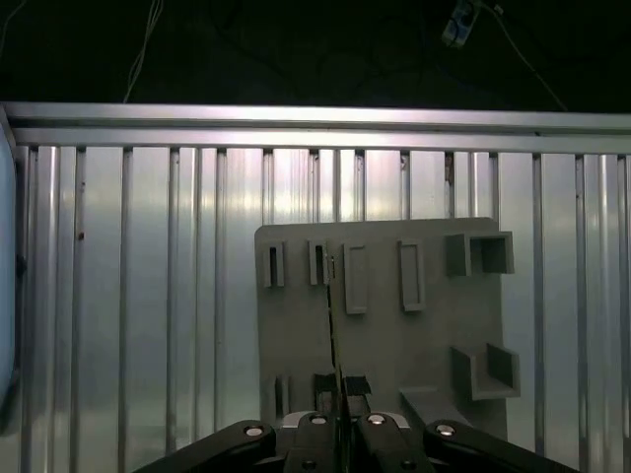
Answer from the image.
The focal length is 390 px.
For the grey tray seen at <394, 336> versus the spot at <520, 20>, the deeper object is the spot at <520, 20>.
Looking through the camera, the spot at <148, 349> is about 32.7 cm away.
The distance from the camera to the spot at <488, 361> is 32.7 cm.
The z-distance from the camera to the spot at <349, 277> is 31.8 cm.
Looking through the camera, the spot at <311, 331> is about 32.5 cm away.
